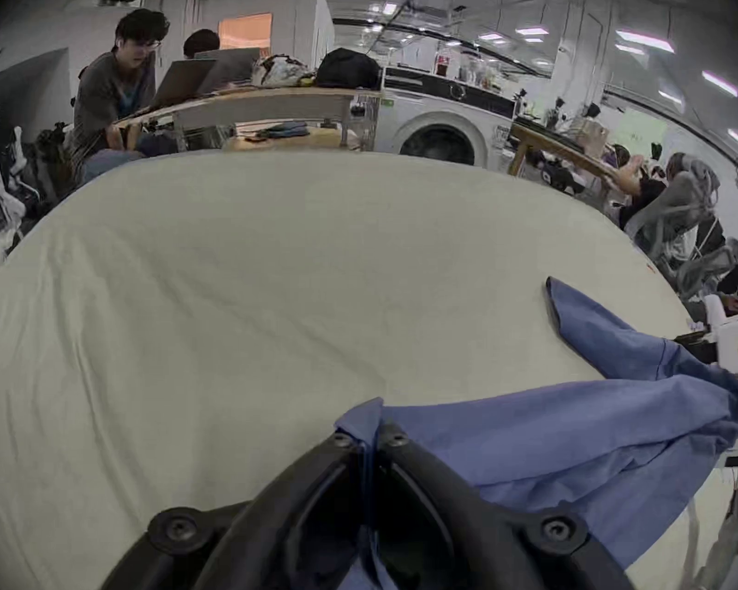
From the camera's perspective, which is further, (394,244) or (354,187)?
(354,187)

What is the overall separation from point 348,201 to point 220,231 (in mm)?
208

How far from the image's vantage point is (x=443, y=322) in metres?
0.247

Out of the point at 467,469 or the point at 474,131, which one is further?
the point at 474,131

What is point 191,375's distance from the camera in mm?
171

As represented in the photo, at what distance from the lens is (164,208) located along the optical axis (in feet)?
1.177

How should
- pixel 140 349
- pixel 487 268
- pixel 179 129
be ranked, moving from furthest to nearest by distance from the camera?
pixel 179 129 > pixel 487 268 > pixel 140 349

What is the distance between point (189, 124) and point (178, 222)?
0.937m

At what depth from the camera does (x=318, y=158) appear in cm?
60.4

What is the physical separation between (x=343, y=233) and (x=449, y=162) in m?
0.598

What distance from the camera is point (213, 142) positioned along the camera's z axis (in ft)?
3.626

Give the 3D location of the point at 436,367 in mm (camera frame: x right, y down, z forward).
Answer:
(55, 60, 207)

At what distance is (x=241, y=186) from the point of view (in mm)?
434

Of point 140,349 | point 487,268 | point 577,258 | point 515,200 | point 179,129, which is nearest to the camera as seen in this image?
point 140,349

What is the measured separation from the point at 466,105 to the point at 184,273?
1.108m

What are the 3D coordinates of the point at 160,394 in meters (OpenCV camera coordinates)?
(-0.162, 0.076, 0.152)

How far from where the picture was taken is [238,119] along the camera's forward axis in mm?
845

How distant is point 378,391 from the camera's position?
0.185 m

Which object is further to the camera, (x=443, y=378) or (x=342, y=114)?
(x=342, y=114)

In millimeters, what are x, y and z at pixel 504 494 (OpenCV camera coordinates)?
(89, 127, 121)

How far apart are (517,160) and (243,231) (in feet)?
4.181

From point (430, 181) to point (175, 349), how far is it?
1.889 feet

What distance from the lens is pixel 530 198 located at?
62.9 centimetres
